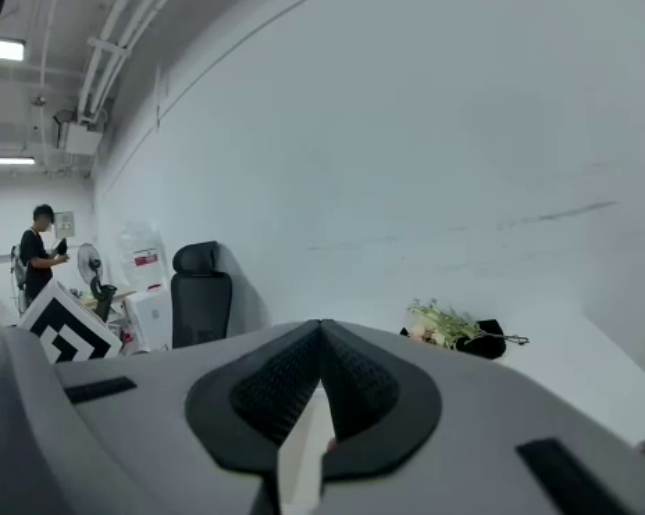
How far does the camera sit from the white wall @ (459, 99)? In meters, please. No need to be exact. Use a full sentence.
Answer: Seen from the camera, the white wall @ (459, 99) lies at a depth of 0.43 m.
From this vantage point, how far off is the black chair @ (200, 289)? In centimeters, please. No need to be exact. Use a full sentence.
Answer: The black chair @ (200, 289) appears at a camera distance of 98 cm.
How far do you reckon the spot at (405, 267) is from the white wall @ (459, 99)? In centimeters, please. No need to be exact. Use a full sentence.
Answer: The spot at (405, 267) and the white wall @ (459, 99) sit about 53 cm from each other.
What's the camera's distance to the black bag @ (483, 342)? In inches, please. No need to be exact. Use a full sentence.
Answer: Relative to the camera, the black bag @ (483, 342) sits at a depth of 18 in.
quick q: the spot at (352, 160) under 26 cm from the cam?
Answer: nope
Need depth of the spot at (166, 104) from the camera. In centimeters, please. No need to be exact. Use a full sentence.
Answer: The camera is separated from the spot at (166, 104) by 110 cm.
